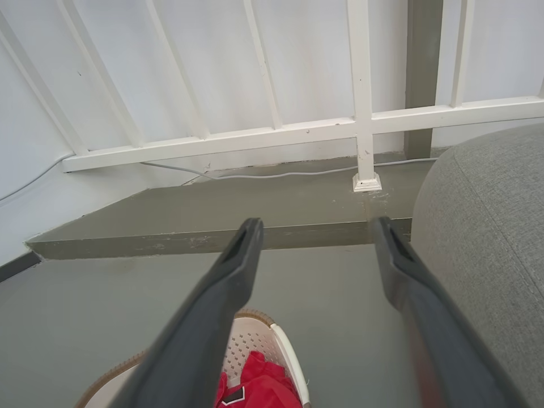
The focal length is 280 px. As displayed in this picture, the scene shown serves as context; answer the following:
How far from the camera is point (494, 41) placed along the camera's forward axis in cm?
62.1

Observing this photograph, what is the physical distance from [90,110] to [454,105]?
957 mm

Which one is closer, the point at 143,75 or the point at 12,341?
the point at 12,341

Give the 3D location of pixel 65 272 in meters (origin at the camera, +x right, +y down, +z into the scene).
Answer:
(-0.592, 0.197, 0.857)

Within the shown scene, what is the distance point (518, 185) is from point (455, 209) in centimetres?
6.0

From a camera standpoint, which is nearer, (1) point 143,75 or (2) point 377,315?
(2) point 377,315

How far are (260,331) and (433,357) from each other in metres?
0.397

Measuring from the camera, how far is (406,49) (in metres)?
0.721

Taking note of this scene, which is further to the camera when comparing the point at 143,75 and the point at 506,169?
the point at 143,75

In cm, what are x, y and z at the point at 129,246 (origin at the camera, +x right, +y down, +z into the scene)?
(-39.0, 11.7, 81.2)

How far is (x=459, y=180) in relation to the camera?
0.278 metres

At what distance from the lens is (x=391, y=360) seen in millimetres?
428

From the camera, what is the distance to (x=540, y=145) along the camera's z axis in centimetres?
24.1

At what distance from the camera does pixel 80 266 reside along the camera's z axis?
86.4 cm

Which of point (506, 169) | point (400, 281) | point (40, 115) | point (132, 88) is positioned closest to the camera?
point (400, 281)

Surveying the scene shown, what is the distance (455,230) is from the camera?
0.254m

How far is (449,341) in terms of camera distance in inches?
2.30

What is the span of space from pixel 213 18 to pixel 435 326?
922mm

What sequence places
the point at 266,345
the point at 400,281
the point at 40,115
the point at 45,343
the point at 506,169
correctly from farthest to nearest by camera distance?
the point at 40,115 > the point at 45,343 > the point at 266,345 > the point at 506,169 > the point at 400,281

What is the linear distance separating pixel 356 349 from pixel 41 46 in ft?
3.289

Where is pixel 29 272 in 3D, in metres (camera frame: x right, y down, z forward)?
(-0.732, 0.207, 0.903)

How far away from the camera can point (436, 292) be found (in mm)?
69

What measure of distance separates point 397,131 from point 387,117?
0.132ft
